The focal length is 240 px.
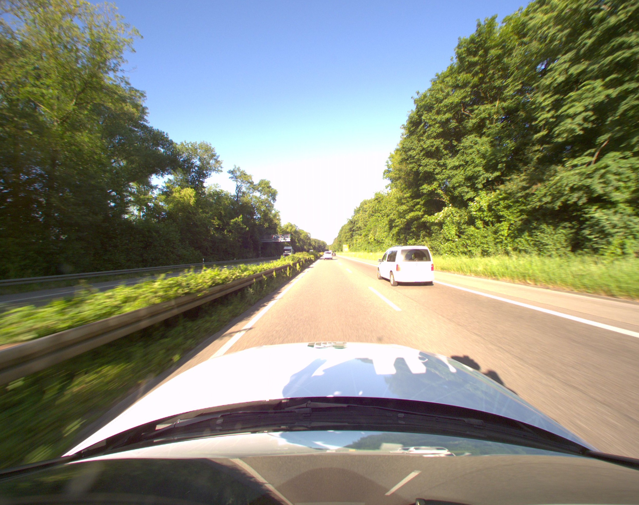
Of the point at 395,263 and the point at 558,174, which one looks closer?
the point at 395,263

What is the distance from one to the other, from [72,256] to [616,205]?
3120cm

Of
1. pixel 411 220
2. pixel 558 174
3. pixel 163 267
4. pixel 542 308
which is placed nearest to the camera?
pixel 542 308

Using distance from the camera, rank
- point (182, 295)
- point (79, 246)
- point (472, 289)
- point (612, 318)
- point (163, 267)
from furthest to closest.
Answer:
point (163, 267), point (79, 246), point (472, 289), point (612, 318), point (182, 295)

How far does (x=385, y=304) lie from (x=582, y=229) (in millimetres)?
11355

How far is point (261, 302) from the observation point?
24.3ft

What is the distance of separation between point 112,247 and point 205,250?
636 inches

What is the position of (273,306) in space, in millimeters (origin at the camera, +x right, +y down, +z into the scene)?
(-1454, 1557, 6818)

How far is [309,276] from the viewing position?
49.6 ft

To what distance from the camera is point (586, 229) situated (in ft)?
36.1

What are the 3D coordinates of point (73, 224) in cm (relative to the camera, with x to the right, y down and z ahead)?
(-1866, -198, 1780)

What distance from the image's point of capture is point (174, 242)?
28840 mm

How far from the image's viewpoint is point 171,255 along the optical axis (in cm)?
2819

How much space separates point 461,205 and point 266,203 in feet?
156

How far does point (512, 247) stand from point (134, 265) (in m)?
31.1

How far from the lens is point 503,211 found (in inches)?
641

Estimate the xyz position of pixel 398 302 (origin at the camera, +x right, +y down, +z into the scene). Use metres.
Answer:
(2.21, 1.50, 7.12)

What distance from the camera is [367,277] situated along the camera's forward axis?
13915 millimetres

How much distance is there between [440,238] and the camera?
25.1m

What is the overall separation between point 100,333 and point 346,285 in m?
8.69

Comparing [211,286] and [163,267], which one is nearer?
[211,286]

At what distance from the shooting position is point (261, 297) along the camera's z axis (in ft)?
26.5

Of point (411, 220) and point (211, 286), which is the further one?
point (411, 220)
